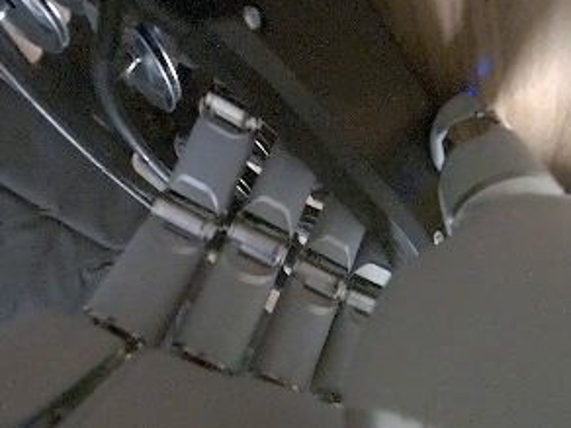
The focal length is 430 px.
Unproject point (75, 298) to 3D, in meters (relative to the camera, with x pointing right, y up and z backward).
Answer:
(-0.272, -0.104, -0.582)

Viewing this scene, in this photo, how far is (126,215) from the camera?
0.608 metres

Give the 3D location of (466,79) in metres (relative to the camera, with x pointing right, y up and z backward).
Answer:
(0.049, 0.033, -0.119)

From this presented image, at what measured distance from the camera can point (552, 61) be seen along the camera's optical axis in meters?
0.104

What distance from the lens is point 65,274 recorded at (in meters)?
0.568

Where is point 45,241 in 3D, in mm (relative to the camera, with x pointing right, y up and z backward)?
(-283, -34, -544)

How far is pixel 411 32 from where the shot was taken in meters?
0.118

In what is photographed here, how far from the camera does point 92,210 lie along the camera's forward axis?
1.889 ft

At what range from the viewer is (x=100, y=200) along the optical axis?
582 millimetres

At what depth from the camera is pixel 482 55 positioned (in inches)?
4.52

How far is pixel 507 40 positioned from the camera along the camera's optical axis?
0.107 metres

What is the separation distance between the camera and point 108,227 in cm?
59.6
